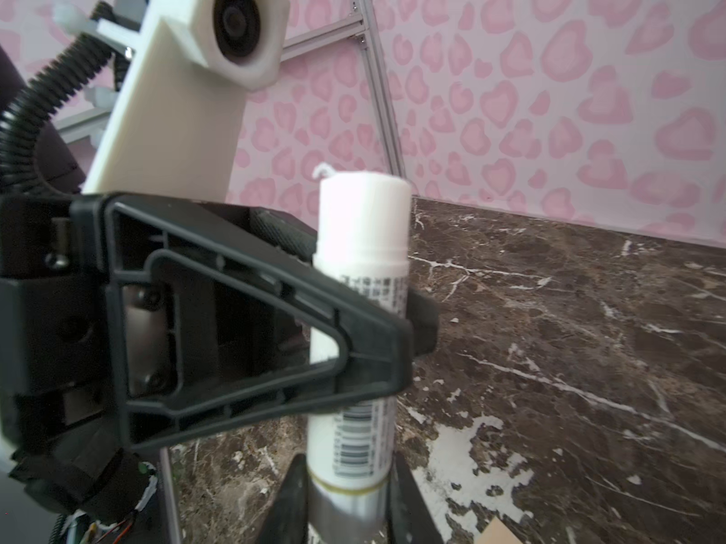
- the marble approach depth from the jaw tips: 6 in.
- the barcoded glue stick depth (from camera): 3 in.
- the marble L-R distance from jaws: Right by 10 in.
